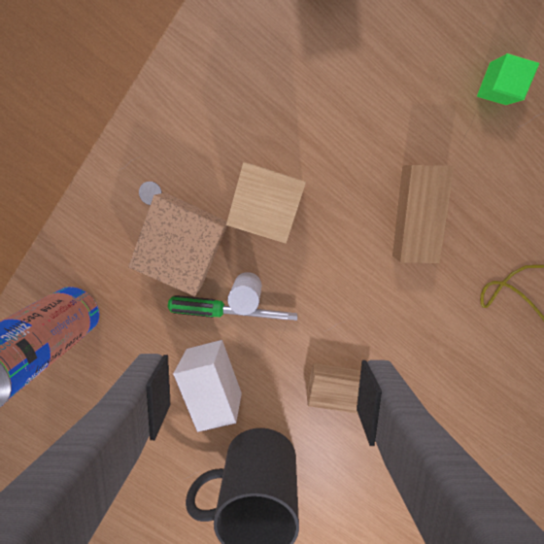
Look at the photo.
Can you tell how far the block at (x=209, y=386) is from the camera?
0.337 metres

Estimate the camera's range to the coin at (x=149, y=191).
0.334 metres

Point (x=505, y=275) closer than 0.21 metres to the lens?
No

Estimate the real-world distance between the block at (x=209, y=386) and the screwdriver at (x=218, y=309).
0.073 metres

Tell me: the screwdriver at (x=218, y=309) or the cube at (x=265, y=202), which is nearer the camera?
The cube

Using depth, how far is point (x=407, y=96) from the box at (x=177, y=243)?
0.238 metres

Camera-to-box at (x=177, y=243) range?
0.316 metres

